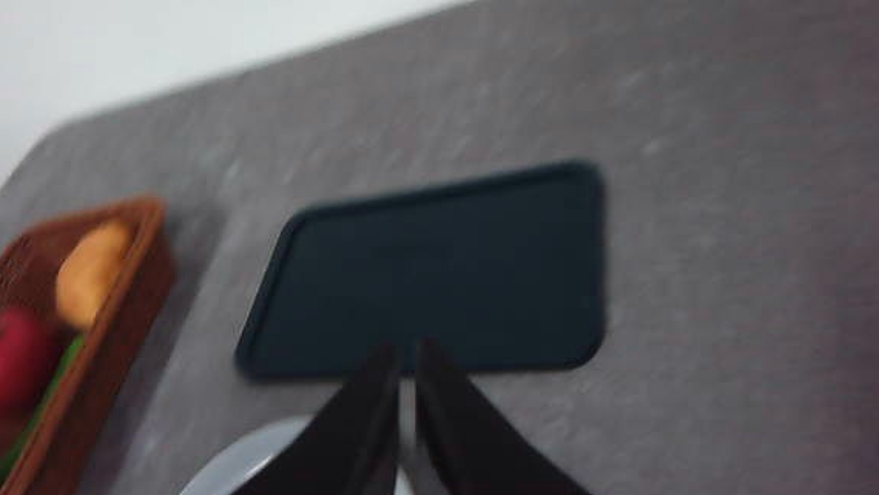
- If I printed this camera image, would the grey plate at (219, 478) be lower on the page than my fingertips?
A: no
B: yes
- B
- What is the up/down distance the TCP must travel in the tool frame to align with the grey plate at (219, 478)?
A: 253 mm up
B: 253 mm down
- B
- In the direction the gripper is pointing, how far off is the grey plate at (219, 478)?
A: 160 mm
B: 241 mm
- B
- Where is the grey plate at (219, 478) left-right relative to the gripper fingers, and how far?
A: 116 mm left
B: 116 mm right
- A
